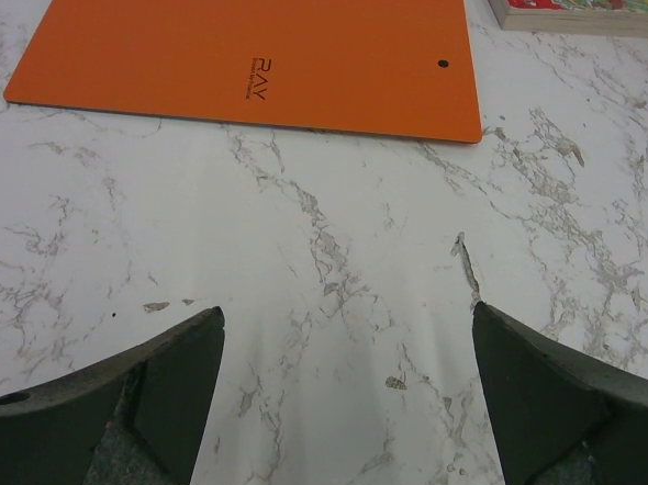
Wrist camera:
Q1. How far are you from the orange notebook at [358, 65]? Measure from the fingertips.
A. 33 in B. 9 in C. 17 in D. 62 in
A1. B. 9 in

